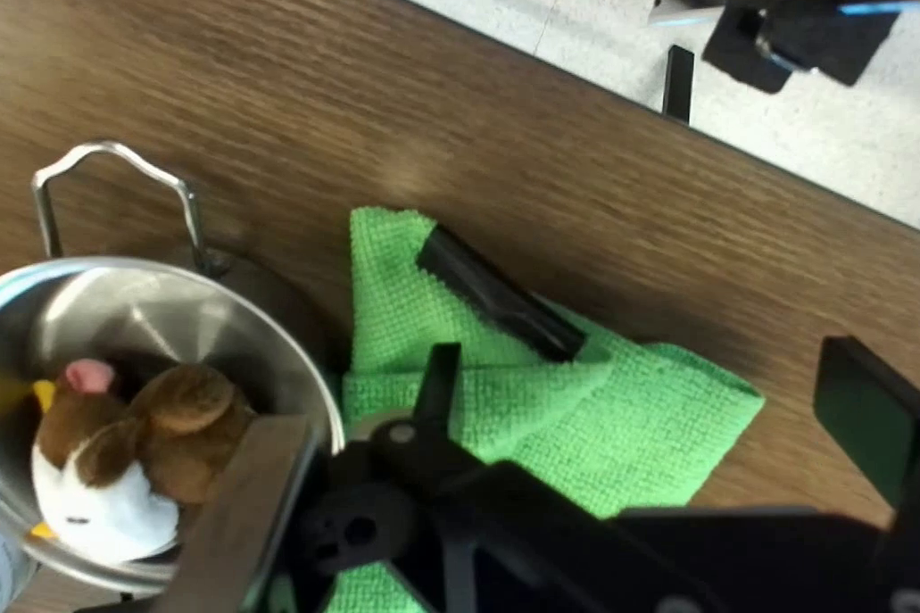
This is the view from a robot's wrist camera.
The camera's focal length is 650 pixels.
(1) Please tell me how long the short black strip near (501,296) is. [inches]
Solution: Around 2.0 in, longest side.
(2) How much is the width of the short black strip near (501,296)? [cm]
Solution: 1.3 cm or so.
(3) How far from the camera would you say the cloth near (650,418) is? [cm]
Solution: Maybe 18.8 cm.
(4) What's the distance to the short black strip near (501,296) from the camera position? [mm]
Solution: 173 mm.
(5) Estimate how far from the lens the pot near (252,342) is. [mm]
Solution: Estimated at 184 mm.
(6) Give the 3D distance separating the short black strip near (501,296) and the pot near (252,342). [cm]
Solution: Best guess: 7.2 cm.
